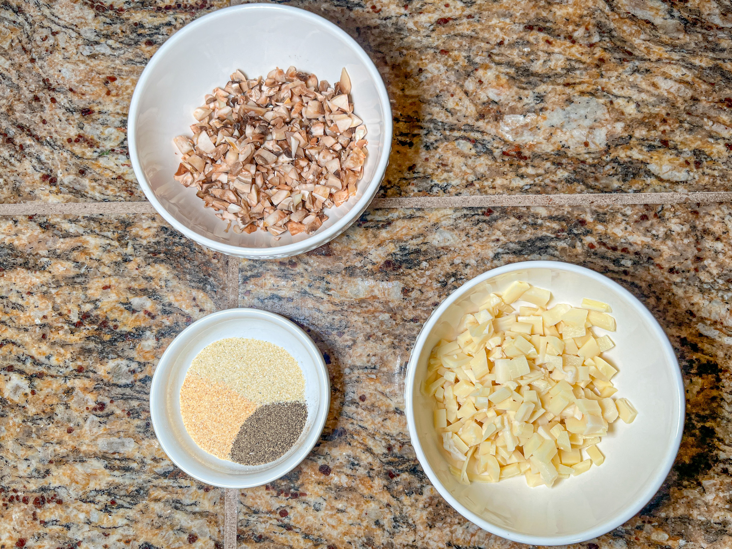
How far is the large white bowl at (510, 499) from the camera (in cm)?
35.6
